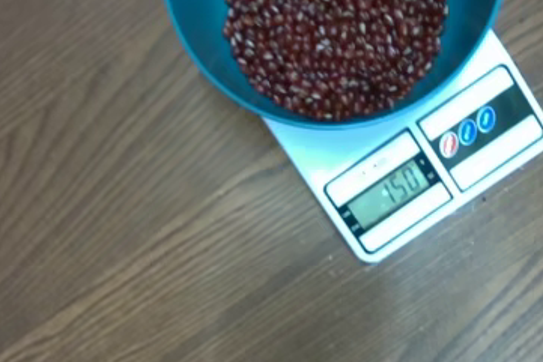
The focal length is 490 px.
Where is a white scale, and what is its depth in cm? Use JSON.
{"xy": [393, 173], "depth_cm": 32.0}
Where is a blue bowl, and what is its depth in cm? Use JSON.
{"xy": [477, 14], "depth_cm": 25.3}
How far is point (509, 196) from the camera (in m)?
0.337
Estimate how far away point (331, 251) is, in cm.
34.2
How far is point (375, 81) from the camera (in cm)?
28.1
